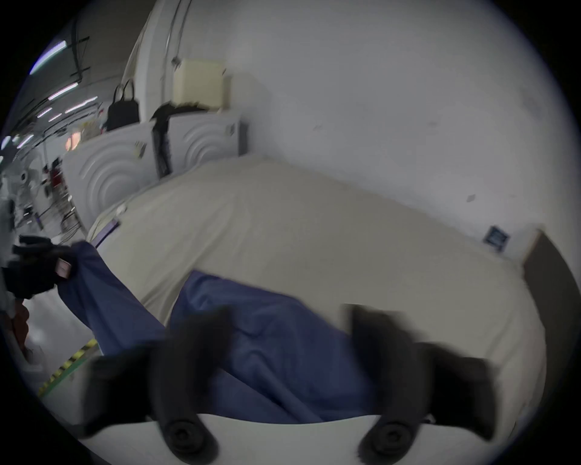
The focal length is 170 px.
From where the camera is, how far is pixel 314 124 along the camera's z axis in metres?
0.928

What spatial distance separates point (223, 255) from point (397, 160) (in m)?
0.930

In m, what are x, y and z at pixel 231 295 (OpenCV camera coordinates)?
(-0.101, 0.108, 0.272)

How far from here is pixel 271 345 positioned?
0.698 feet

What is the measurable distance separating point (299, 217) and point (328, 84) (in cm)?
88.0

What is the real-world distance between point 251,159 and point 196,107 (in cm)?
54.3

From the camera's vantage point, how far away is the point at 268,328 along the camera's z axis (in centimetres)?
23.3

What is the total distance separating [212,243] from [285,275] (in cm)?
19.4

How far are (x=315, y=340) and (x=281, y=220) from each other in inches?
13.17

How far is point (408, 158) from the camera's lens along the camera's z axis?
0.716 meters

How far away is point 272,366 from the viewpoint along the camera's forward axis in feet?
0.615

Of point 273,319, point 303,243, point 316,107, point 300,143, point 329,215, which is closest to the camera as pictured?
point 273,319

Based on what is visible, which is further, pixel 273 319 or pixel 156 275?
pixel 156 275

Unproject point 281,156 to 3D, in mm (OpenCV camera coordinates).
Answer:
(-70, -553, 1179)

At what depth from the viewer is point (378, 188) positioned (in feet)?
2.891

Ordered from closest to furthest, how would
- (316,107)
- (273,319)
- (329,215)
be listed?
(273,319) < (329,215) < (316,107)

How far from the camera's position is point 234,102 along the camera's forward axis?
1165mm

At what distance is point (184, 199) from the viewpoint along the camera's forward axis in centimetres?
54.6

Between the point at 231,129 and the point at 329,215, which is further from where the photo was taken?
the point at 231,129

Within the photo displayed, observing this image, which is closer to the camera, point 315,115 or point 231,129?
point 315,115

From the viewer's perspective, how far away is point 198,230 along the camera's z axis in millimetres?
418

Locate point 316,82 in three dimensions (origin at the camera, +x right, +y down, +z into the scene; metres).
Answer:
(0.159, -0.911, 0.774)

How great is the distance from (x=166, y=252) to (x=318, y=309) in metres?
0.365
